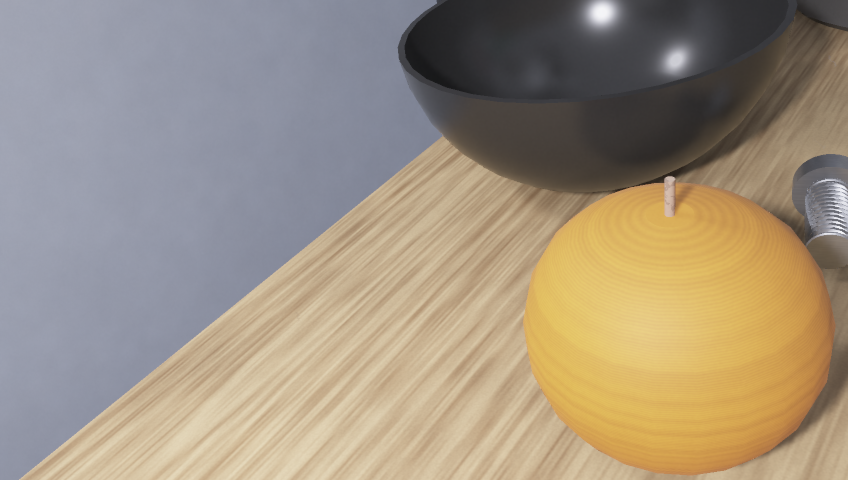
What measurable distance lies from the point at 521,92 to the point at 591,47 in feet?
0.146

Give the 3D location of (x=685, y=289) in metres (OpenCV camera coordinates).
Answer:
(0.060, 0.011, 0.174)

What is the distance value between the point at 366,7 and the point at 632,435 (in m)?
0.712

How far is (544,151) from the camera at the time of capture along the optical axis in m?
0.284

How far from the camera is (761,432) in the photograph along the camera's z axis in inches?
7.05

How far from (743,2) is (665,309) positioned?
22.8 centimetres

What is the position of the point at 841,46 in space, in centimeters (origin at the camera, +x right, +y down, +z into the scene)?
(22.0, -10.2, 40.2)

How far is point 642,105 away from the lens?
0.263 metres

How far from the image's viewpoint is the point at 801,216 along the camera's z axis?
295 millimetres

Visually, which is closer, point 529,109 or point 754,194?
point 529,109

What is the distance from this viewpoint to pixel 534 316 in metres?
0.200

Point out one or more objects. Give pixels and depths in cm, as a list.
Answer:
- bowl [589, 65]: 39.9 cm

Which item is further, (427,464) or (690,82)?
(690,82)

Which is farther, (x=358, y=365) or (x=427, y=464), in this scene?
(x=358, y=365)

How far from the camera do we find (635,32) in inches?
15.39

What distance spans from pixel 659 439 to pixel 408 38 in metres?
0.225

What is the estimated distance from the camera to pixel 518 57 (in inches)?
15.75

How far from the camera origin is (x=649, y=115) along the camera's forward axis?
26.6 centimetres
